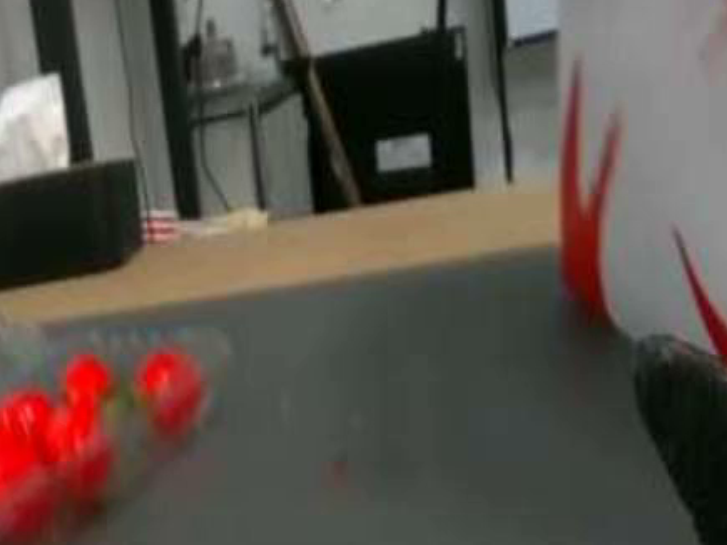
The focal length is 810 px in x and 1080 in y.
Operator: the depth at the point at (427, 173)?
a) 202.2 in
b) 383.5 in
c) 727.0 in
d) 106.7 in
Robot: d
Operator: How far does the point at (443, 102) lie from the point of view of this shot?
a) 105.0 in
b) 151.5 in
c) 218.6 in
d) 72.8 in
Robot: a
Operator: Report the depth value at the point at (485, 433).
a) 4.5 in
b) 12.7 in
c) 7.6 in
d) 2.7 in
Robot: b
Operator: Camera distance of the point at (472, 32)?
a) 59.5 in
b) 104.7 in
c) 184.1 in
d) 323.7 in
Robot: b
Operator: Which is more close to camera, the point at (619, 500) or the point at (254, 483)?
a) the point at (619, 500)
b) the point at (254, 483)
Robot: a
